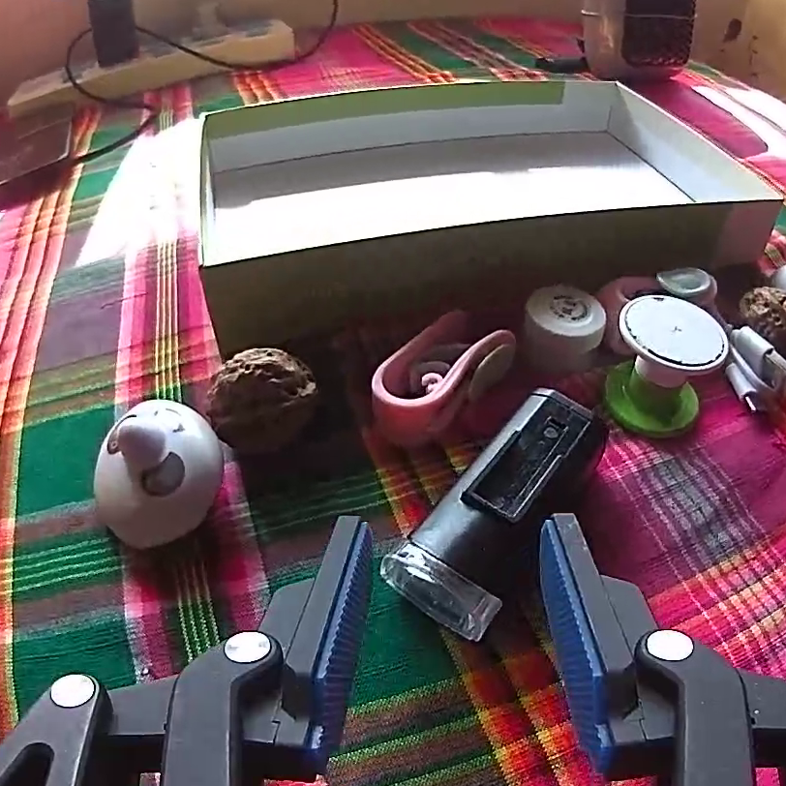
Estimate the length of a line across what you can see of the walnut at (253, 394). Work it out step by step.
Actual size ~ 2.8 cm
Opposite edges: (222, 366), (298, 433)
Size in the image = sqrt((298 - 222)**2 + (433 - 366)**2) = 101 px
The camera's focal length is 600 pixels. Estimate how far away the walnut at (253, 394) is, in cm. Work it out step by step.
Distance = focal length * actual size / size in the image = 600 * 2.8 / 101 = 16.6 cm
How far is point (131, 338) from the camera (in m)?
0.197
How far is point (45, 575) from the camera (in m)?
0.131
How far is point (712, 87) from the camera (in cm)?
48.8
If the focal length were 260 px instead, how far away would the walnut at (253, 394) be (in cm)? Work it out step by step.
Distance = focal length * actual size / size in the image = 260 * 2.8 / 101 = 7.2 cm
